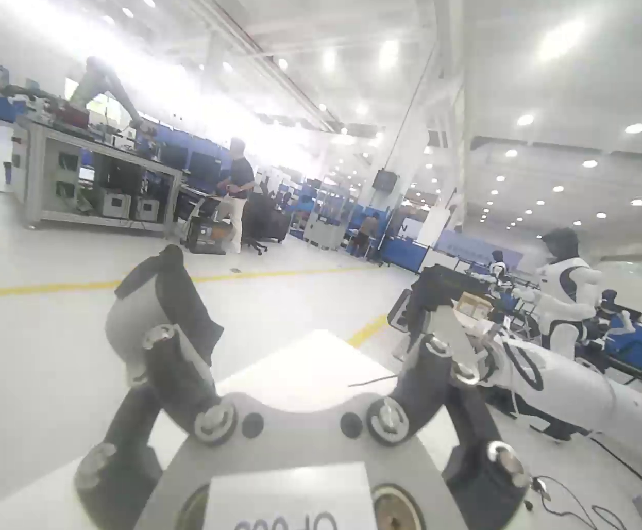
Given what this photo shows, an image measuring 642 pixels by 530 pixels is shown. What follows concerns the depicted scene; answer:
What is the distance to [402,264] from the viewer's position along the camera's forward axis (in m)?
7.75

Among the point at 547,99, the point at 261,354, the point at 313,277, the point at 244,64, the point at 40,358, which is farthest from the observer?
the point at 244,64

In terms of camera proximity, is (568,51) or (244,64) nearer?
(568,51)

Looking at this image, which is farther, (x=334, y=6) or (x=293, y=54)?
(x=293, y=54)

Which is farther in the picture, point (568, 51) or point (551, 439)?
point (568, 51)

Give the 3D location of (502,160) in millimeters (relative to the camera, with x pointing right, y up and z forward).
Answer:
(5972, 3489, 7990)

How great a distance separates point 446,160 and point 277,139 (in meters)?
6.08

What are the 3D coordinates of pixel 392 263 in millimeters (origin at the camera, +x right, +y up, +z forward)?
(2374, 45, 7877)

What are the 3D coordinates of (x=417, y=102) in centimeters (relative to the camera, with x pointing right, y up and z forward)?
(276.6, 473.0, 683.0)

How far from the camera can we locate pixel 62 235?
2.04 metres

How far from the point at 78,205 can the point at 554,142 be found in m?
11.03

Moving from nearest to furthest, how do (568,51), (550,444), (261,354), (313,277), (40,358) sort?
(40,358) → (261,354) → (550,444) → (313,277) → (568,51)

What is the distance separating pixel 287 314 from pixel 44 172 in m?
2.56

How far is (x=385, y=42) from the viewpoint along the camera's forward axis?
20.316 feet

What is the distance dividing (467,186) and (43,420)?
34.424 ft

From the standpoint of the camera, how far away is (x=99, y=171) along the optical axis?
244.2cm

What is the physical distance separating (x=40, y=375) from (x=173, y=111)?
738.0cm

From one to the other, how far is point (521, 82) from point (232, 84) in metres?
8.23

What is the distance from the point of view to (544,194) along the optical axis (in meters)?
7.60

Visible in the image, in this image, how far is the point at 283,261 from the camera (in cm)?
395.2

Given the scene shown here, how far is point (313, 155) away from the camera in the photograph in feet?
28.80

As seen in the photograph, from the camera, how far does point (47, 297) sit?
1337 mm

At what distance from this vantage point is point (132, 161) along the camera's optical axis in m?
2.36
